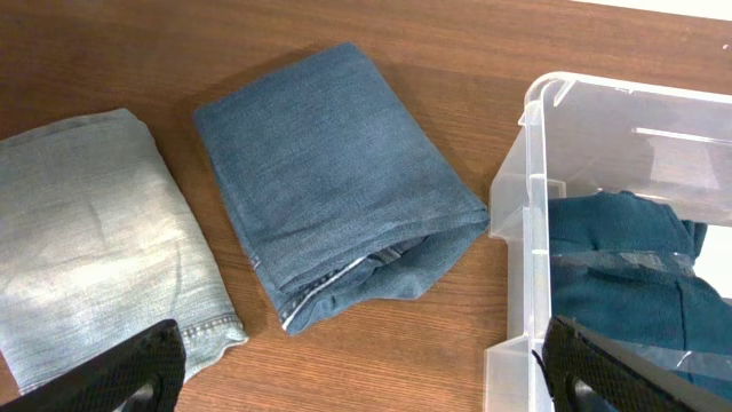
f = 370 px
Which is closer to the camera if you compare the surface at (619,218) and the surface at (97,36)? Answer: surface at (619,218)
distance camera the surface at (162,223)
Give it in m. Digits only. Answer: 0.323
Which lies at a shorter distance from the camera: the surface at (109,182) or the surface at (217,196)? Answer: surface at (109,182)
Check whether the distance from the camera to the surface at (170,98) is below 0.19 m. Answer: Nope.
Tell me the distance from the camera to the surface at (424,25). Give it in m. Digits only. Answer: 0.467
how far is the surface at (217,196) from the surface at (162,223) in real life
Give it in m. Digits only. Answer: 0.064
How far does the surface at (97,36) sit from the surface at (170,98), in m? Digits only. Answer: 0.141
